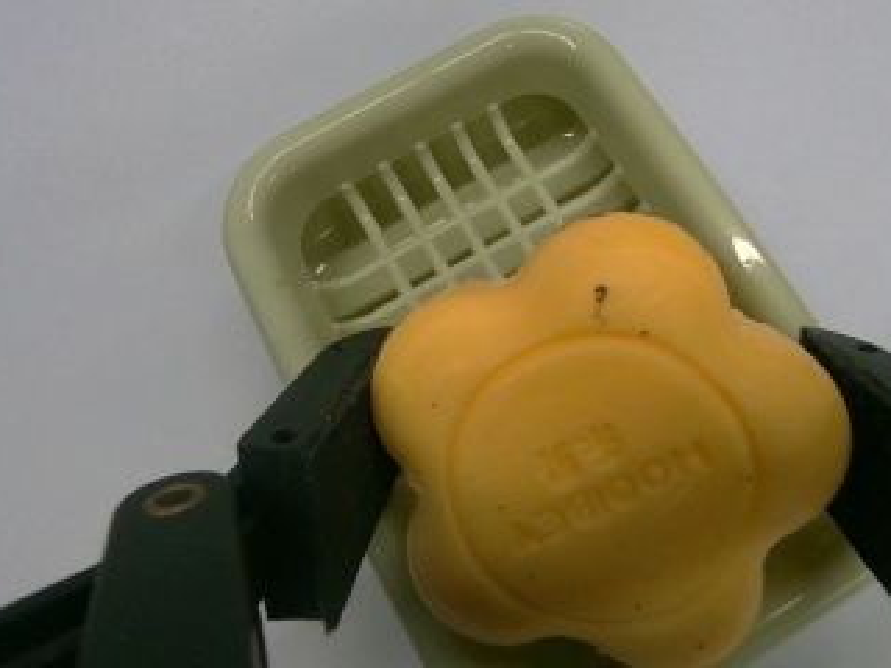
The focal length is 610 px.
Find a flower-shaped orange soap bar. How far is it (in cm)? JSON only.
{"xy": [611, 424], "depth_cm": 6.6}
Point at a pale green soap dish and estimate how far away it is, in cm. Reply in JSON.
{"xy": [402, 199], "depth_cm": 12.8}
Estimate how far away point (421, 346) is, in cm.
7.1
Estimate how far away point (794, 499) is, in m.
0.07
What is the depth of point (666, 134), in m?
0.11
